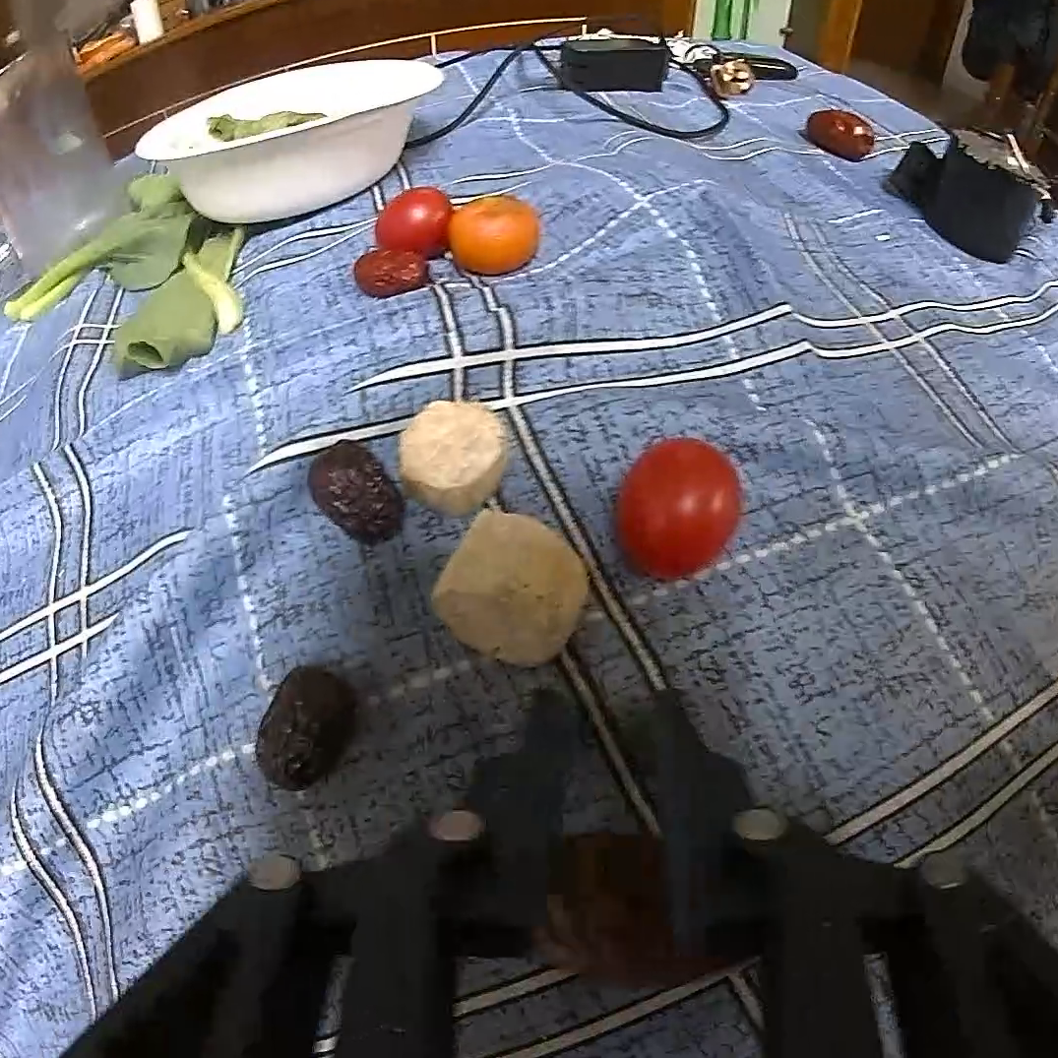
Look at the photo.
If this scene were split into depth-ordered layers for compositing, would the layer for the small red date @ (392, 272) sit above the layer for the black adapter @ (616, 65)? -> yes
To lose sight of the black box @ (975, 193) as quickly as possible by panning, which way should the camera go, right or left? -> left
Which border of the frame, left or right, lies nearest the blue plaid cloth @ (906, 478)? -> right
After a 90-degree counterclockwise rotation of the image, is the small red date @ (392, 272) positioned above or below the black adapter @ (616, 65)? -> below
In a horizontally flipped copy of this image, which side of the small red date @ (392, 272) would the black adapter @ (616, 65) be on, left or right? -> left
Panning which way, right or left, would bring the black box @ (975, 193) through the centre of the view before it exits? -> right
